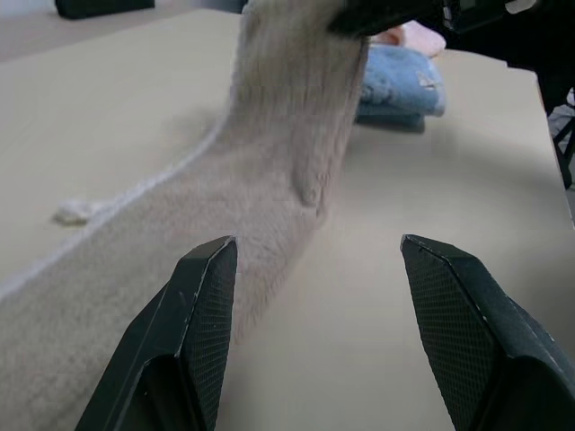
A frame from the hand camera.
Operator: The blue cloth located at x=400, y=80 and the spot at pixel x=154, y=198: which one is nearer to the camera? Tell me briefly.
Robot: The spot at pixel x=154, y=198.
Operator: Checking: how far is the spot at pixel x=544, y=117 from my camera right now? No need to be exact. Tell me briefly.
Robot: Close to 38 centimeters.
Operator: The spot at pixel x=210, y=246 or the spot at pixel x=181, y=395: which one is nearer the camera? Answer in a sentence.
Robot: The spot at pixel x=181, y=395 is in front.
Operator: What's the length of the vector from the spot at pixel x=181, y=395 to the blue cloth located at x=400, y=80? No need to be exact. Tell me briefly.
Robot: 33 centimeters or so.
Operator: What is the distance between the camera and the spot at pixel x=216, y=368? No need to be exact. Answer in a sentence.
Robot: I'd estimate 7 centimeters.
Operator: I need to know which is nearer the camera, the spot at pixel x=53, y=307 or the spot at pixel x=457, y=145. Answer in a sentence.
Robot: The spot at pixel x=53, y=307 is closer.
